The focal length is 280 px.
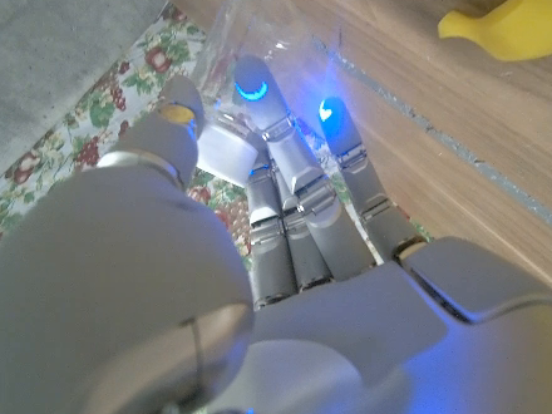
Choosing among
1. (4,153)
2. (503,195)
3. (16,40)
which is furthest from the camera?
(4,153)

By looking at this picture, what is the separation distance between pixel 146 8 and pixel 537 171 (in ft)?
3.40

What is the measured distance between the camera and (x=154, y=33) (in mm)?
886

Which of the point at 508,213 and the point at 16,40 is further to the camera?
the point at 16,40

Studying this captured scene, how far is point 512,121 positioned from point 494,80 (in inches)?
1.36

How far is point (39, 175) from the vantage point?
84.3 cm

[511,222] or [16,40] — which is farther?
[16,40]

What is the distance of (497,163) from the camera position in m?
0.24

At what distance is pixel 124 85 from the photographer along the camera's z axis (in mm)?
853

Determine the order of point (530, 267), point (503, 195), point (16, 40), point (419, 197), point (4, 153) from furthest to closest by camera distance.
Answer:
1. point (4, 153)
2. point (16, 40)
3. point (419, 197)
4. point (530, 267)
5. point (503, 195)

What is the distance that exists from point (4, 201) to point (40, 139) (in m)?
0.18

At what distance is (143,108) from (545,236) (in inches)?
34.17

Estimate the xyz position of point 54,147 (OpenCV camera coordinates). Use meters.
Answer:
(-0.600, -0.150, 0.861)

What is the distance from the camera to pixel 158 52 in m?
0.86

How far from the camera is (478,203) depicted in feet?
1.01

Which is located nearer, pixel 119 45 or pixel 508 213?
pixel 508 213

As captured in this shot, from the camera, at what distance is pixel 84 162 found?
805mm

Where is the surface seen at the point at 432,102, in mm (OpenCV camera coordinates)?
(155, -95, 262)

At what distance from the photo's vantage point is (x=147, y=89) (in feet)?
2.69

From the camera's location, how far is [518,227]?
27.9 centimetres

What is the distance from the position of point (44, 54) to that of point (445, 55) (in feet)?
3.26

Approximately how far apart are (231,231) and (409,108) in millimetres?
421

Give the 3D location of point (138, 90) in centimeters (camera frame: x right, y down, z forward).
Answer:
(-36.8, -29.2, 82.9)
